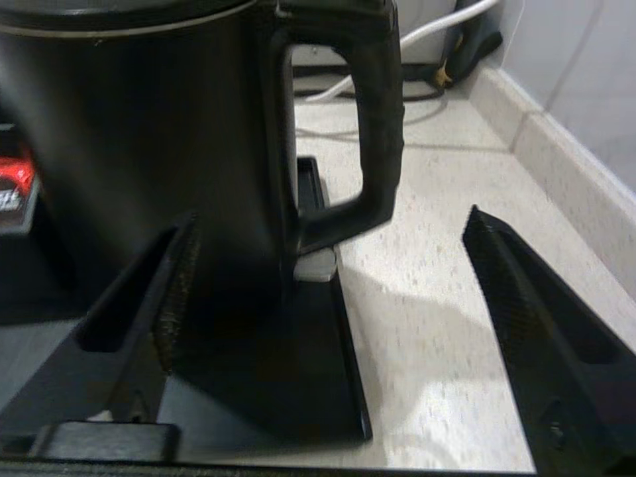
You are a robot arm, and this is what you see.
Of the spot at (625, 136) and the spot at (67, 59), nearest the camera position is the spot at (67, 59).
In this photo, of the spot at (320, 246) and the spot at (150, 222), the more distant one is the spot at (320, 246).
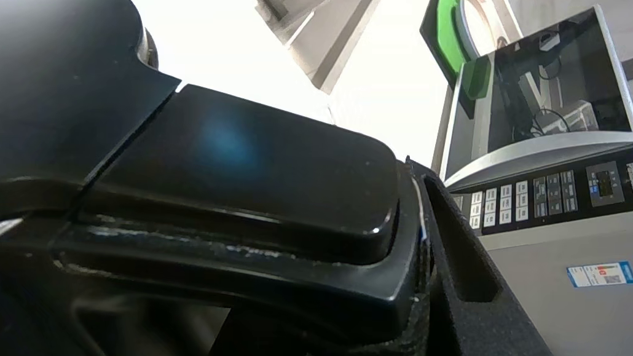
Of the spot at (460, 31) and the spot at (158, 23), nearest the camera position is the spot at (158, 23).
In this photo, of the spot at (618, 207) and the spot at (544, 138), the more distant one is the spot at (544, 138).
